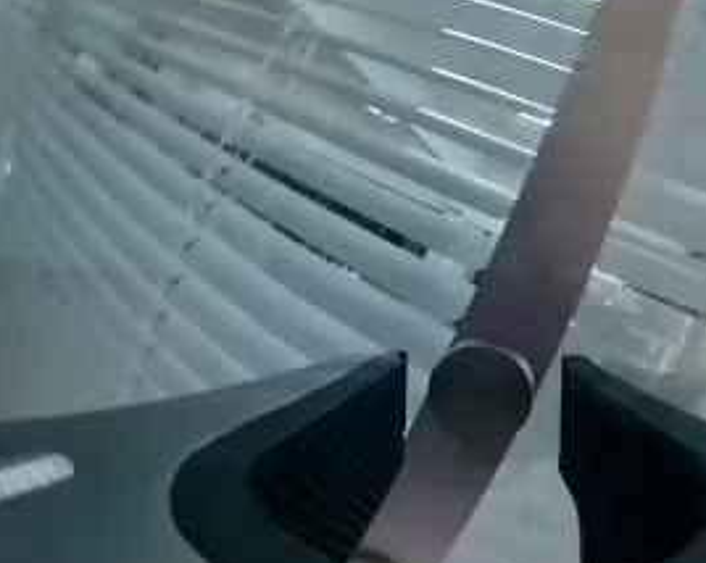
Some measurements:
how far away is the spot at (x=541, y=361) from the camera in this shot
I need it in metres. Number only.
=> 0.102
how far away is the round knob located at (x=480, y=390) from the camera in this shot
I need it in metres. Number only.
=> 0.106
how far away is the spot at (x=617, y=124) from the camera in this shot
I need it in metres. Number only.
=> 0.087
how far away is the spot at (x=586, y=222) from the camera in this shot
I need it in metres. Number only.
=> 0.094
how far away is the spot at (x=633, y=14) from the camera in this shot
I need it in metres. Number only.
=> 0.080
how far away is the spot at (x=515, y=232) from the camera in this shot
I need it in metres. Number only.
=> 0.103
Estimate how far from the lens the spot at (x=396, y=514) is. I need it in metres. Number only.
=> 0.123
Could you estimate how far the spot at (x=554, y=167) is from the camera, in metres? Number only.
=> 0.096
